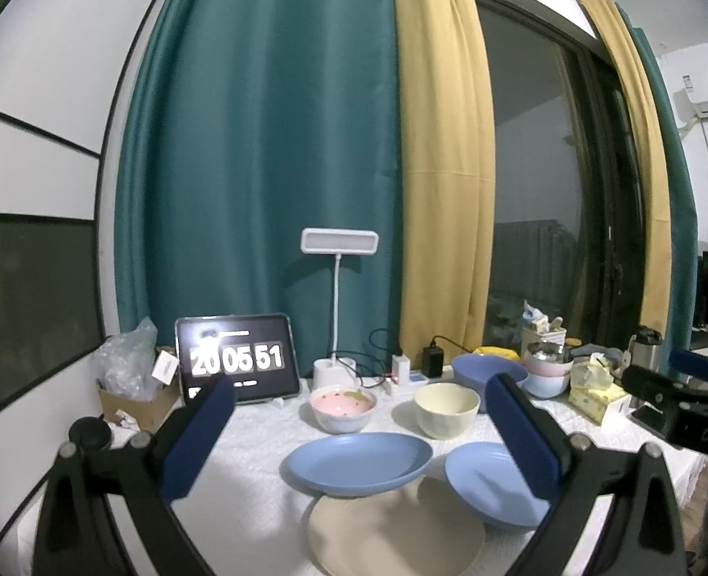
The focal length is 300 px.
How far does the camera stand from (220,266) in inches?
24.38

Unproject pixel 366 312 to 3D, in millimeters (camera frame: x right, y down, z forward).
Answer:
(30, 58, 702)

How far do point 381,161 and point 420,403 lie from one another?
0.53 metres

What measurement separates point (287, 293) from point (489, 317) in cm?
76.8

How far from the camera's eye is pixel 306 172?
61.6cm

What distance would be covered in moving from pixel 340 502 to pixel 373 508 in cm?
4.2

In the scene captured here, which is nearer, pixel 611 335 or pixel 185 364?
pixel 185 364

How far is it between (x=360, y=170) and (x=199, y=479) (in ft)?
2.20

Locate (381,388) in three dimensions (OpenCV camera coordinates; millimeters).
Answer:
(62, 231, 670)

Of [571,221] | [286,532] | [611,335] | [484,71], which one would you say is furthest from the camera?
[571,221]

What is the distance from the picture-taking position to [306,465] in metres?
0.38

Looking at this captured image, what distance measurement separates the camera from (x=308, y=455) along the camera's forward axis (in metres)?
0.40

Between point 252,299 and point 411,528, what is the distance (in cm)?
55.9

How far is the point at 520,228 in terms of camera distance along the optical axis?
1165 mm

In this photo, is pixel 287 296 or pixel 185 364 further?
pixel 287 296

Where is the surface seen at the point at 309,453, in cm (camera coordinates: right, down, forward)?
(-6.7, 24.5, 39.9)

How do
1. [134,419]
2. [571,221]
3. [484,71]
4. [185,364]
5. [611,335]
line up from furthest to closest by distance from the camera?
1. [571,221]
2. [611,335]
3. [484,71]
4. [185,364]
5. [134,419]

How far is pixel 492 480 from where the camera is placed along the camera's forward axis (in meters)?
0.32

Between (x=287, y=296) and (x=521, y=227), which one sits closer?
(x=287, y=296)

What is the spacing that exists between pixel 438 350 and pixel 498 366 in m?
0.14

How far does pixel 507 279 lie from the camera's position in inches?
46.53

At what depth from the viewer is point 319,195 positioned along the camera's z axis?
0.62 m

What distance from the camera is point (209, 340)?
0.55 meters
